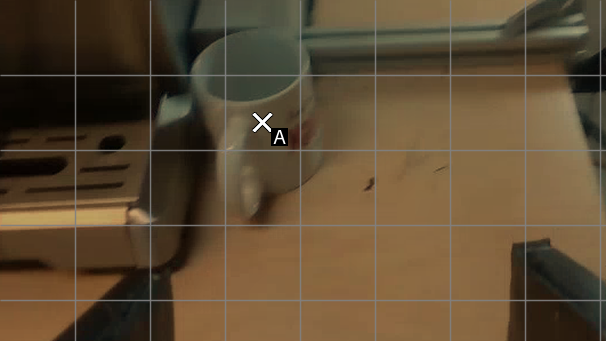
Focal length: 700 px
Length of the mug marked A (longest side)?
12.2 cm
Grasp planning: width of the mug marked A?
7.6 cm
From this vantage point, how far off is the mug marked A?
46.4 cm
